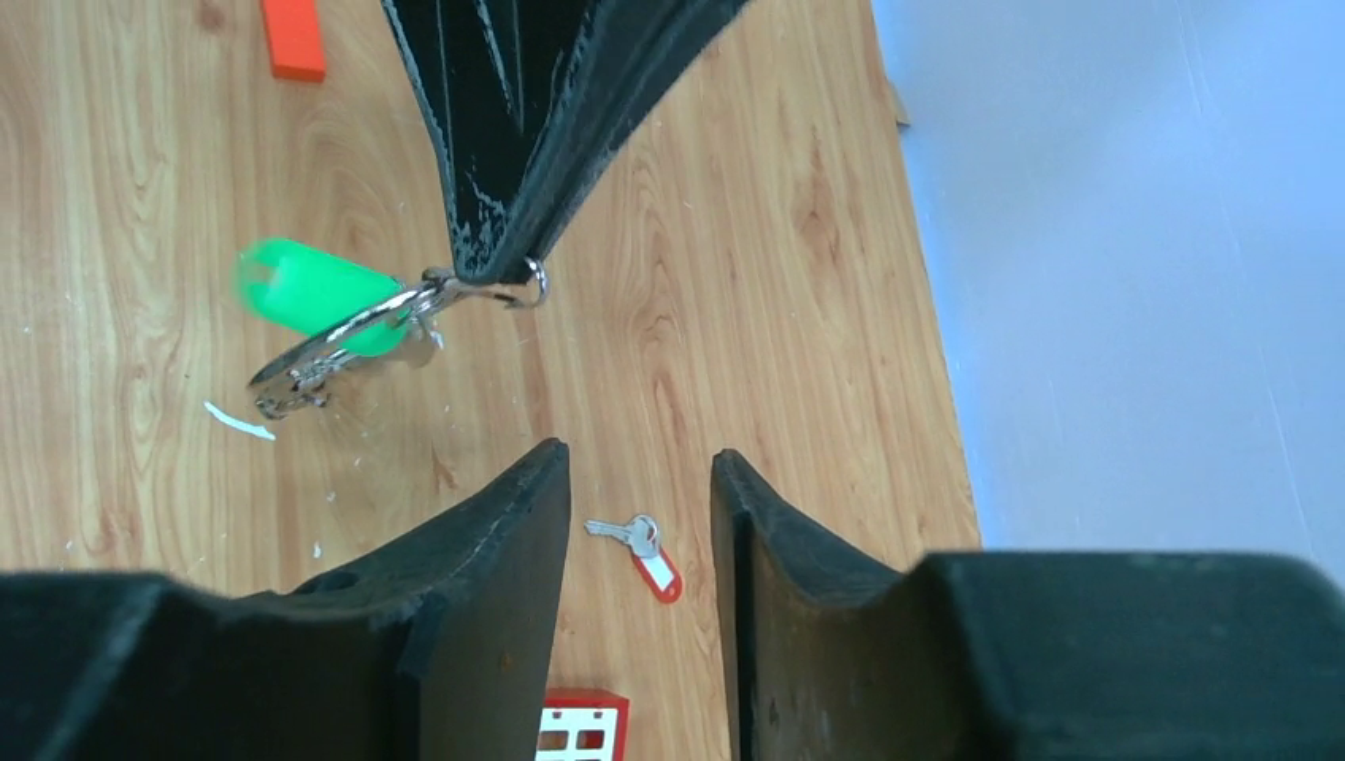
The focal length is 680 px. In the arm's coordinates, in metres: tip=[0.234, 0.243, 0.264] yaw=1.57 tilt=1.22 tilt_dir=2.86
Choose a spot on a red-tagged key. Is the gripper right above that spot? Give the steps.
Red-tagged key: pixel (643, 547)
Where the gripper would land: (363, 511)
Offset right in the picture: about 0.167 m
Offset up in the picture: about -0.018 m
Picture right, in the arm's axes = (cos(yaw), sin(yaw)) = (cos(1.57), sin(1.57)) = (0.001, 1.000)
Picture up, in the arm's axes = (-sin(yaw), cos(yaw)) = (-1.000, 0.001)
Move = offset right * picture right + offset up * picture up = 0.167 * (0.001, 1.000) + (-0.018) * (-1.000, 0.001) = (0.018, 0.167) m
Target = tip + move = (0.234, 0.243) + (0.018, 0.167) = (0.252, 0.410) m
Distance to move = sqrt(0.018^2 + 0.167^2) = 0.168 m
Lined up (within 0.02 m)? 0.168 >= 0.02, so no
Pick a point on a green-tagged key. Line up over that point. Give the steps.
Green-tagged key: pixel (308, 289)
Where the gripper would land: (363, 511)
Offset right in the picture: about -0.060 m
Offset up in the picture: about 0.047 m
Picture right, in the arm's axes = (cos(yaw), sin(yaw)) = (cos(1.57), sin(1.57)) = (0.001, 1.000)
Picture up, in the arm's axes = (-sin(yaw), cos(yaw)) = (-1.000, 0.001)
Move = offset right * picture right + offset up * picture up = -0.060 * (0.001, 1.000) + 0.047 * (-1.000, 0.001) = (-0.047, -0.060) m
Target = tip + move = (0.234, 0.243) + (-0.047, -0.060) = (0.187, 0.183) m
Distance to move = sqrt((-0.047)^2 + (-0.060)^2) = 0.076 m
Already lined up (within 0.02 m)? 0.076 >= 0.02, so no
